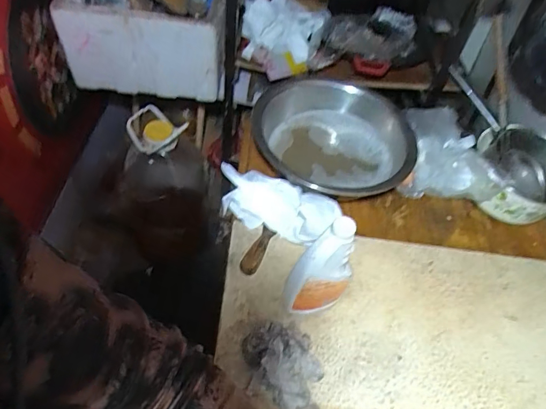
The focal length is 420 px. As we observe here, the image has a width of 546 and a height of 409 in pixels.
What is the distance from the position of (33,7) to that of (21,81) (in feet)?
0.68

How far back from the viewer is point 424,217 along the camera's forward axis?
34.00 inches

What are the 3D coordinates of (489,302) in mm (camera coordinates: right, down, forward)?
(380, 173, 738)

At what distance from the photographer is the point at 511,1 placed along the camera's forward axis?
1561mm

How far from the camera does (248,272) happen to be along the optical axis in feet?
2.25

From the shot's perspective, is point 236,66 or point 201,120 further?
point 201,120

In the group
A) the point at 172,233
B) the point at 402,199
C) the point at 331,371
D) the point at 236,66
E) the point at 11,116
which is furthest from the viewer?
the point at 172,233

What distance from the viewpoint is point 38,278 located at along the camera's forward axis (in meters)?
0.23

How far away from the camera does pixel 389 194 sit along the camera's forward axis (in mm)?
852

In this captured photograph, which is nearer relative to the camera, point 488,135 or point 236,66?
point 488,135

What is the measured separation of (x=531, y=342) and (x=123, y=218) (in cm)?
133.8

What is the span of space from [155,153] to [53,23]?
43.7 centimetres

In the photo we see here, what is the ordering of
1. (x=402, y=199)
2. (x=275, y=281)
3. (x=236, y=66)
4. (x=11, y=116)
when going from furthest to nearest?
(x=236, y=66) > (x=11, y=116) > (x=402, y=199) > (x=275, y=281)

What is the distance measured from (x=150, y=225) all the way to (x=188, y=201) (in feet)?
0.70

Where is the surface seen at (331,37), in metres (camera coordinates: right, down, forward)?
(0.187, -0.530, 1.333)

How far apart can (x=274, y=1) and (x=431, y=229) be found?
3.018ft

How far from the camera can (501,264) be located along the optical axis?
793mm

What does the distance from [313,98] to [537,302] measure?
57.7 cm

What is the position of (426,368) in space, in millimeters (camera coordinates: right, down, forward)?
(237, 252, 646)

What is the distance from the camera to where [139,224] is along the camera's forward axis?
157.4cm

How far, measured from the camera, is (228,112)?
52.26 inches

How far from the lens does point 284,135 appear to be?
89.8cm

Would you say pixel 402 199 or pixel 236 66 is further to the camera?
pixel 236 66
